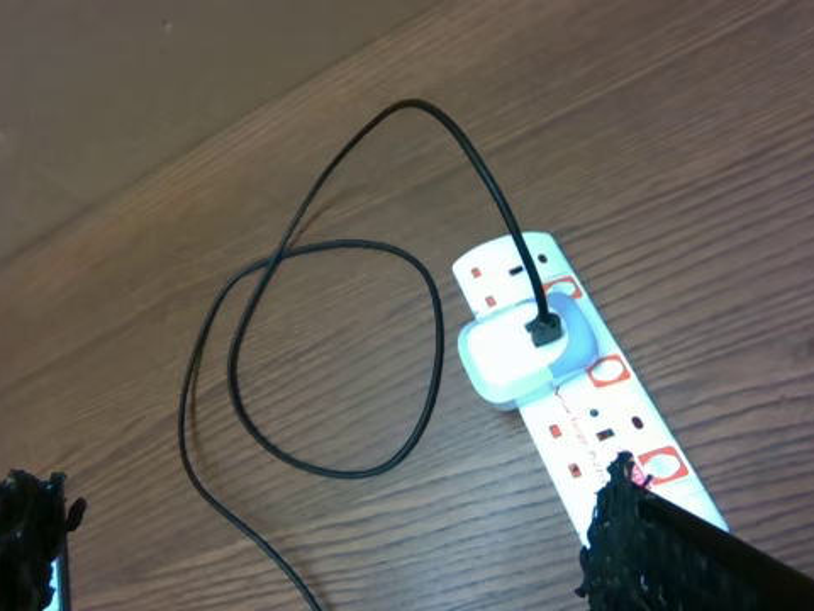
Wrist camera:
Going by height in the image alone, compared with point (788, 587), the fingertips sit higher.
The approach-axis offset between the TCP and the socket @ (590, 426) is 7 in.
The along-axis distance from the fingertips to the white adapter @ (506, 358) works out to 7 in.
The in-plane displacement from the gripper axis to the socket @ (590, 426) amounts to 5 in to the right and 4 in down.
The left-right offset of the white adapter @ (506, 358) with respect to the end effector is 4 in to the right.
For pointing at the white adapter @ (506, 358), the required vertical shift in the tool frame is down.
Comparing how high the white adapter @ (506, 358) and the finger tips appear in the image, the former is higher.
